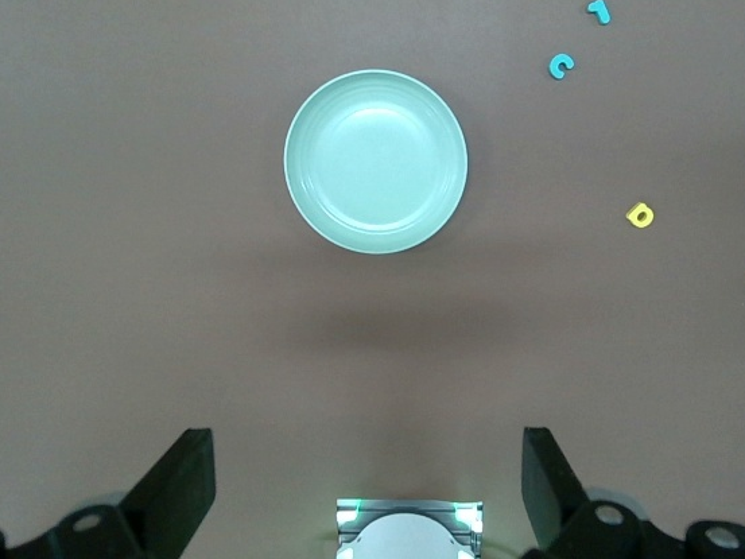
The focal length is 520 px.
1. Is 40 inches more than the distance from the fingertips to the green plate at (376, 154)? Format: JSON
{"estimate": true}
